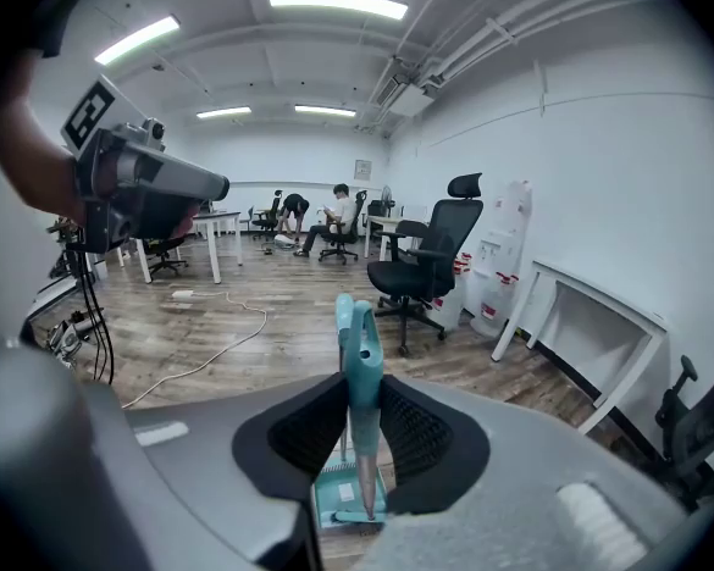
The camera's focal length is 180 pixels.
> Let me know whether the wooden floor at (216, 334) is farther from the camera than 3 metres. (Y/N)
N
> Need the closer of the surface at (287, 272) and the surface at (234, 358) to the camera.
the surface at (234, 358)
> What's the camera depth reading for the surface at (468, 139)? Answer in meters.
1.71 metres
